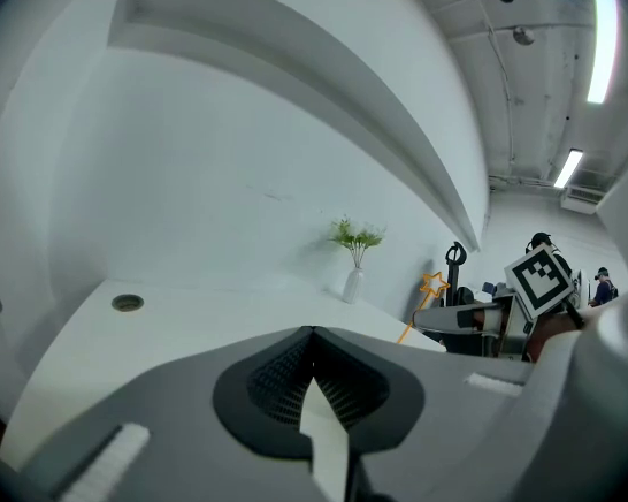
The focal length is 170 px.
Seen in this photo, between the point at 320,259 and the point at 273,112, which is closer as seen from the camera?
the point at 273,112

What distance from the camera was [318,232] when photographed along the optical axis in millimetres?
569

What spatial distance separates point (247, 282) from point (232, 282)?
43mm

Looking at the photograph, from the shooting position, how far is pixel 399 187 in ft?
2.586

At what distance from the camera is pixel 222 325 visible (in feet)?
1.008

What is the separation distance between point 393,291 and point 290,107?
1.059m

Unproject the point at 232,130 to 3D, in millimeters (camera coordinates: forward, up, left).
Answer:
(345, 293, 198)

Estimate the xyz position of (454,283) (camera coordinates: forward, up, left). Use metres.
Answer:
(1.008, -0.236, -0.973)

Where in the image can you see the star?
(434,284)

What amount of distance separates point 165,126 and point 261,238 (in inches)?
14.59

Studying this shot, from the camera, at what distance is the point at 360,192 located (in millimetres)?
639

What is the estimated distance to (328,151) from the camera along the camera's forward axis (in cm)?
51.3

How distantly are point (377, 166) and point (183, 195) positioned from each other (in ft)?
2.297

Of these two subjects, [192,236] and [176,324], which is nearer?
[176,324]

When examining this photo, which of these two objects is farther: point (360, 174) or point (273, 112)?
point (360, 174)

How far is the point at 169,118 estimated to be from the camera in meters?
0.256

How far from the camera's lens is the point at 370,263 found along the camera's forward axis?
786 mm

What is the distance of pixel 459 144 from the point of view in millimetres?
928
